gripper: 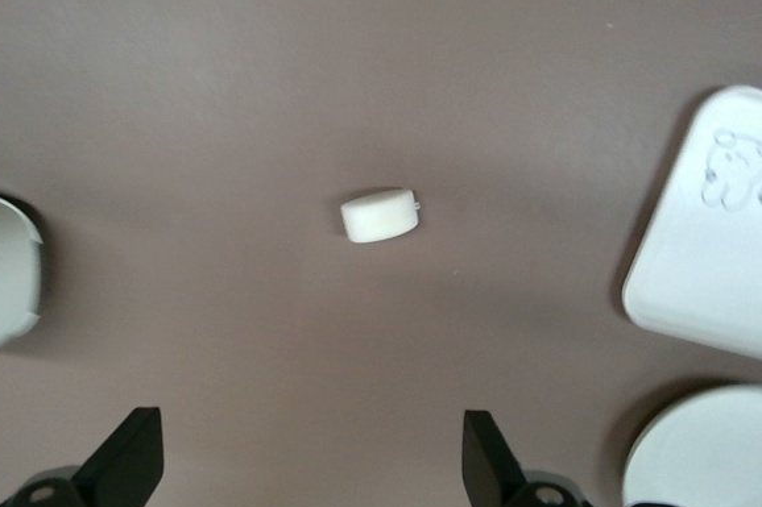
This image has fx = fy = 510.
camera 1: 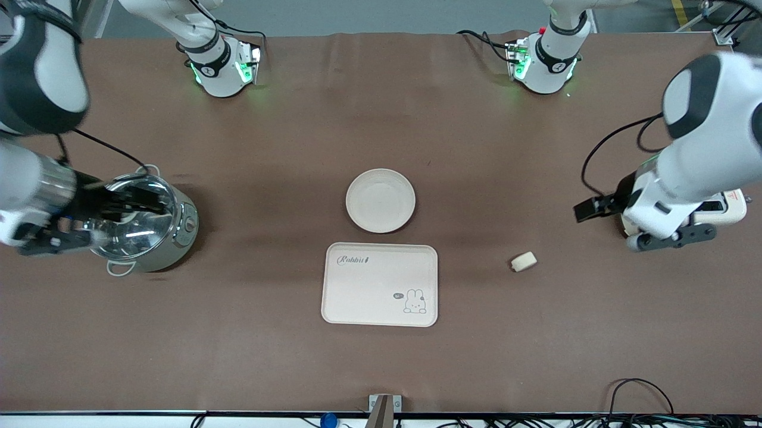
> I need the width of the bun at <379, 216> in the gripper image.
43 mm
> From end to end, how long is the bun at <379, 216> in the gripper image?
69 mm
